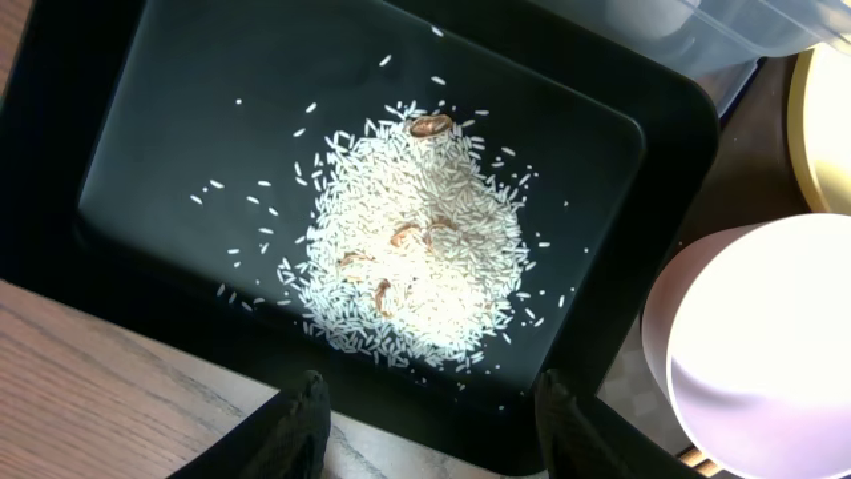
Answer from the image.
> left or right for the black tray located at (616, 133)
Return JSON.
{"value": "right"}
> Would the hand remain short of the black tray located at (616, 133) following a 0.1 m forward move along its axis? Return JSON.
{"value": true}
